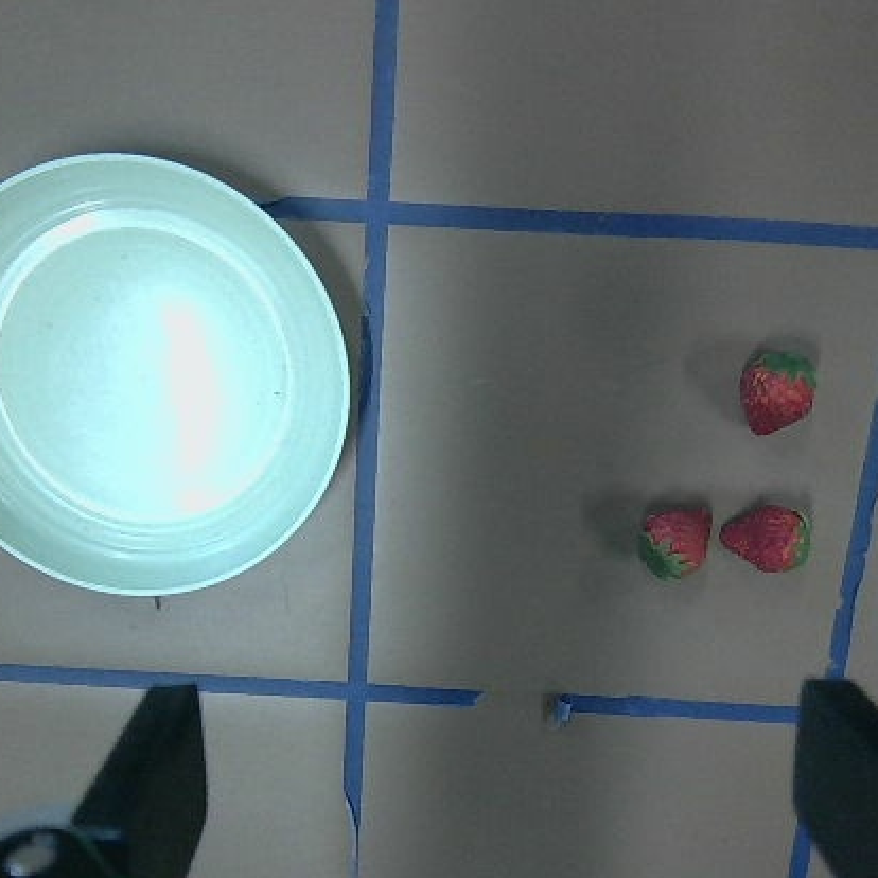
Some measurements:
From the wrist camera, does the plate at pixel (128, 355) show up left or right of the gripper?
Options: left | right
left
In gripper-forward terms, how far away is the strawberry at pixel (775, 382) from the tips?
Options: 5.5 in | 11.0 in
11.0 in
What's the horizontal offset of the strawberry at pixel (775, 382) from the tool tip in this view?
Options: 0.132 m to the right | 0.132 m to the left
0.132 m to the right
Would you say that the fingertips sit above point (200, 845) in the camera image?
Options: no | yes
yes
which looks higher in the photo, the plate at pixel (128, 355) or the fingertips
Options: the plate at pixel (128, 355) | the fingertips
the plate at pixel (128, 355)
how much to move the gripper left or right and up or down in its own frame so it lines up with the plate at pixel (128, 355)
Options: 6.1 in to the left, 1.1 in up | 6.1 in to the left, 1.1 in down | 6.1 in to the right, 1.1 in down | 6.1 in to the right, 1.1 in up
6.1 in to the left, 1.1 in up
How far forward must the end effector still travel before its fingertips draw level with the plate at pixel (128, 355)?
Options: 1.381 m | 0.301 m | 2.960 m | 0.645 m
0.301 m
